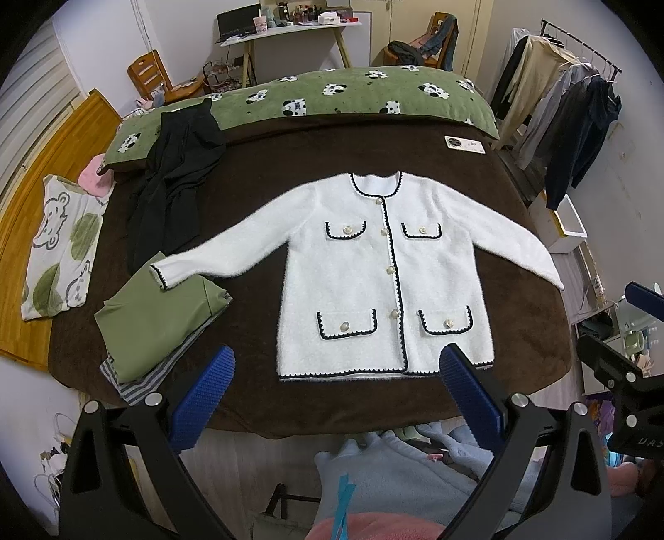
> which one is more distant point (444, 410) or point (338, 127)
Point (338, 127)
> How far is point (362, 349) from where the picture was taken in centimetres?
50.2 centimeters
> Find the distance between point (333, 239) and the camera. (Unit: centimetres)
62.8 centimeters
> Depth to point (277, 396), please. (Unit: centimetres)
48.1 centimeters
